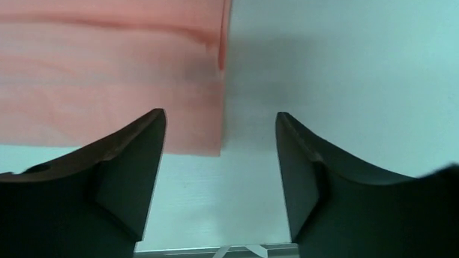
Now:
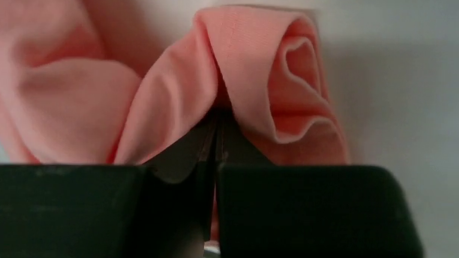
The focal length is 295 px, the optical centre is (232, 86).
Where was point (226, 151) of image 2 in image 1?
on the gripper
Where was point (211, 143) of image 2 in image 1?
on the gripper
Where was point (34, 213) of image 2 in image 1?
on the gripper
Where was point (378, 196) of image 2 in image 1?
on the gripper
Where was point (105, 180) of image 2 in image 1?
on the gripper
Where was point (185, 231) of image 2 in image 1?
on the gripper
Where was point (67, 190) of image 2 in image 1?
on the gripper
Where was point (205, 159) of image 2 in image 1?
on the gripper
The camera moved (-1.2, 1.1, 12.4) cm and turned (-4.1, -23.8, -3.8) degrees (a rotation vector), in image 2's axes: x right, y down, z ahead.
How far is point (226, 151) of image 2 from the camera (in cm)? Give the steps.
Same point in image 1: it moves with the camera, so can't triangulate
Estimated depth: about 9.1 cm
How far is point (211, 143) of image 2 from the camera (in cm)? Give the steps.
Same point in image 1: it moves with the camera, so can't triangulate
Estimated depth: about 9.9 cm
